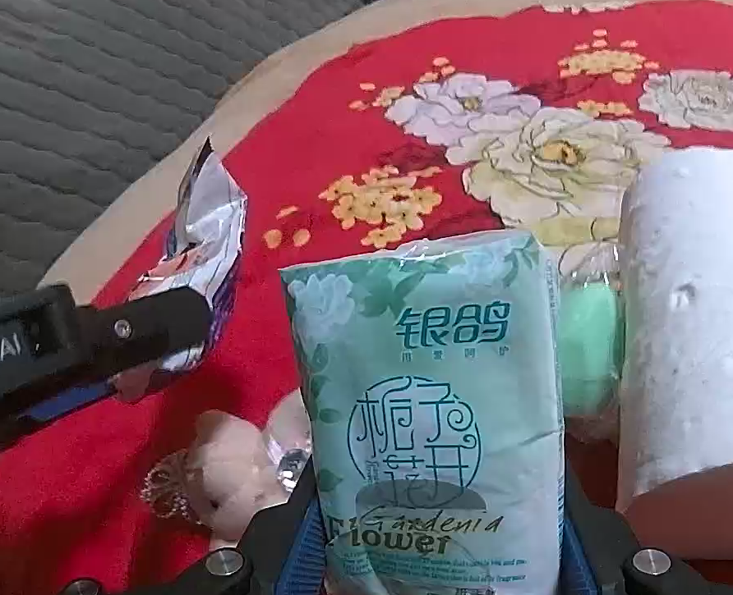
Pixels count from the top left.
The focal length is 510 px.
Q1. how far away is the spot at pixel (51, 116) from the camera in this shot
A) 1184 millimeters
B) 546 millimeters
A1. B)

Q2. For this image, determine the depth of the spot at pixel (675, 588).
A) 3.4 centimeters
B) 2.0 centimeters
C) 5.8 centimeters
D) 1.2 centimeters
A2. C)

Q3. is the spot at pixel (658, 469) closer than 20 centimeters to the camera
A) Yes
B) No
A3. A)

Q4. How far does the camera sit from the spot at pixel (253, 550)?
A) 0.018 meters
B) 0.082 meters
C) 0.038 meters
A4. B)

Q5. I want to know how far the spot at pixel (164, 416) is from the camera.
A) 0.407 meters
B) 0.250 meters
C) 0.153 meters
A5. B)

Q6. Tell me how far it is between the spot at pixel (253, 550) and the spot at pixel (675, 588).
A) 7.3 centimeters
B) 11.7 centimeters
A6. A)

